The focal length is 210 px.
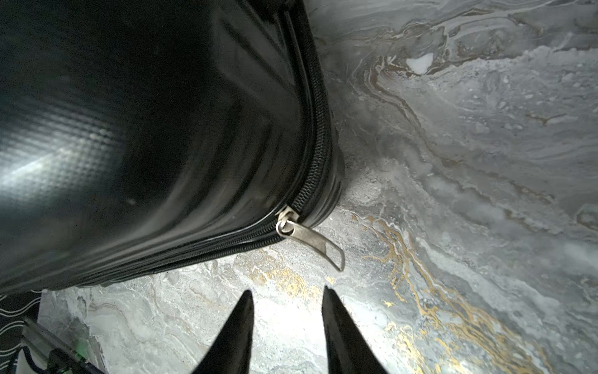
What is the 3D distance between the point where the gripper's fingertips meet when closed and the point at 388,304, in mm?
130

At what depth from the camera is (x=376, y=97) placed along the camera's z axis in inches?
8.23

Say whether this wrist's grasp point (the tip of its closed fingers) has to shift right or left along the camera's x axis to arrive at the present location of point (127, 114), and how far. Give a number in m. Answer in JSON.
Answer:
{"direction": "left", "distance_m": 0.043}

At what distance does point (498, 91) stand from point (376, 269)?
16.8 cm

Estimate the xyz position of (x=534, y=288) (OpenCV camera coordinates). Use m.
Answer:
(0.169, 0.067, 0.145)

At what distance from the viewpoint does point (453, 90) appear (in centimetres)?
18.1

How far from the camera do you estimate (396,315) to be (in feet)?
0.588

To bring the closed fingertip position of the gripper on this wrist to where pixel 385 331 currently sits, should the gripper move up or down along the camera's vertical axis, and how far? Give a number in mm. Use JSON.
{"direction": "down", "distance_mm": 69}

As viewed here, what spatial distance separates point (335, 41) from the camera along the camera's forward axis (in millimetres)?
238

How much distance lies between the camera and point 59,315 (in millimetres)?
445

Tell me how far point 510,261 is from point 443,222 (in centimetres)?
4.6

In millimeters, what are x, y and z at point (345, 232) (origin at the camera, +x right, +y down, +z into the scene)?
(53, 44, 207)

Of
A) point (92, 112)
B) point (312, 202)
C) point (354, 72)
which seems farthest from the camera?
point (354, 72)

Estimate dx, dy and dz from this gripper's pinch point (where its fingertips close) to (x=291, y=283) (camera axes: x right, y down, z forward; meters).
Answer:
(-0.002, 0.049, 0.130)

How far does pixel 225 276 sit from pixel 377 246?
0.187 metres

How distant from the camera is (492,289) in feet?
0.507

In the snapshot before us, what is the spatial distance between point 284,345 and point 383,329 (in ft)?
0.342

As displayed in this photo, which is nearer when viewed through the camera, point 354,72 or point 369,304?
point 369,304

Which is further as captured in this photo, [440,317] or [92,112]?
[440,317]

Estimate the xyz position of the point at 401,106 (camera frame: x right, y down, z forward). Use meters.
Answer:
(0.103, -0.069, 0.198)

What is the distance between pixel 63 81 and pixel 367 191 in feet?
0.656

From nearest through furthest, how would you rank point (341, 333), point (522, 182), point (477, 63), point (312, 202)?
point (341, 333) → point (312, 202) → point (522, 182) → point (477, 63)

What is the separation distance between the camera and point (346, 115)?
221 mm

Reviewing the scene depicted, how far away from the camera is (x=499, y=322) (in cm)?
15.1

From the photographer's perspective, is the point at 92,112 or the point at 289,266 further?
the point at 289,266

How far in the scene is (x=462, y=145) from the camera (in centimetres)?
17.3

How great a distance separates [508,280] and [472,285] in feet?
0.070
